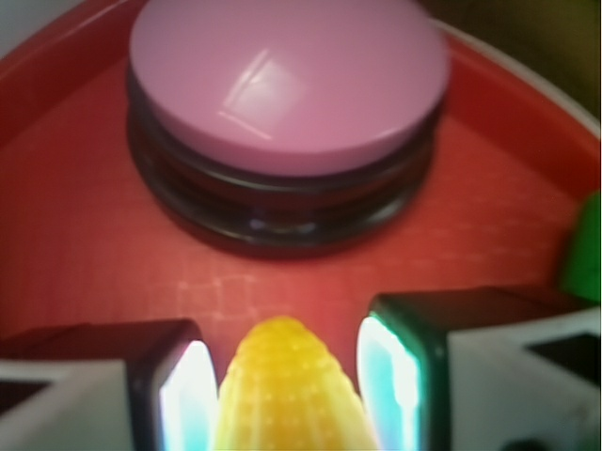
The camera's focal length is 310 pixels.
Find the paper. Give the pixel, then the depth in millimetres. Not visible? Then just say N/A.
N/A
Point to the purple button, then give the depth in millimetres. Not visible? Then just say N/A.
(287, 89), 58 mm
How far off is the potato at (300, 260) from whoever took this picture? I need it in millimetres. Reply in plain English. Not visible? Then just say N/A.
N/A
